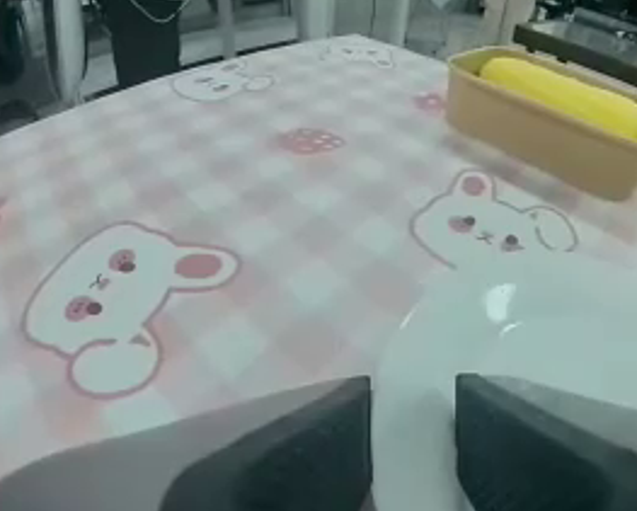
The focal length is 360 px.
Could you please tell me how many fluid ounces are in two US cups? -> 16 US fluid ounces.
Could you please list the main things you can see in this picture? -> I can see dark gripper jaws, a shiny white dish, a tan container with a yellow object in it, and a pink checked table covering with cartoon animals.
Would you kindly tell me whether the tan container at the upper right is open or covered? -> The tan container is open at the top.
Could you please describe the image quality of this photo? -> The photo is rather soft and blurry, with a slightly washed-out, greenish tint.
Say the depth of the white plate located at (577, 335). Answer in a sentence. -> The camera's distance to the white plate located at (577, 335) comes out to 12.6cm.
